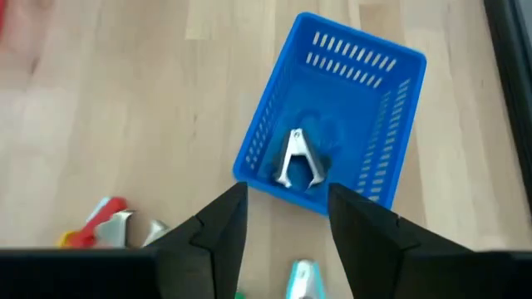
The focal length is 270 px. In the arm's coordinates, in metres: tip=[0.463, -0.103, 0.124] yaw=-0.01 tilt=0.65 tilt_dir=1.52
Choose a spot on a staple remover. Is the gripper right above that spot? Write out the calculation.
Staple remover: at (297, 146)
Going straight down, the gripper lands at: (271, 213)
Gap right in the image ≈ 0.021 m
Gap up in the image ≈ 0.057 m
Image right, in the arm's axes = (cos(yaw), sin(yaw)) = (cos(-0.01), sin(-0.01)) = (1.000, -0.010)
Image up, in the arm's axes = (-sin(yaw), cos(yaw)) = (0.010, 1.000)
Move = gap right × image right + gap up × image up = 0.021 × (1.000, -0.010) + 0.057 × (0.010, 1.000) = (0.022, 0.057) m
Goal = tip + move = (0.463, -0.103) + (0.022, 0.057) = (0.485, -0.046) m
Length of the move = √(0.022² + 0.057²) = 0.061 m
Lined up (within 0.02 m)? 0.061 ≥ 0.02, so no
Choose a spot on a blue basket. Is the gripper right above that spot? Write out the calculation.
Blue basket: at (333, 116)
Going straight down, the gripper lands at: (271, 213)
Gap right in the image ≈ 0.060 m
Gap up in the image ≈ 0.092 m
Image right, in the arm's axes = (cos(yaw), sin(yaw)) = (cos(-0.01), sin(-0.01)) = (1.000, -0.010)
Image up, in the arm's axes = (-sin(yaw), cos(yaw)) = (0.010, 1.000)
Move = gap right × image right + gap up × image up = 0.060 × (1.000, -0.010) + 0.092 × (0.010, 1.000) = (0.061, 0.091) m
Goal = tip + move = (0.463, -0.103) + (0.061, 0.091) = (0.524, -0.012) m
Length of the move = √(0.061² + 0.091²) = 0.110 m
Lined up (within 0.02 m)? 0.110 ≥ 0.02, so no
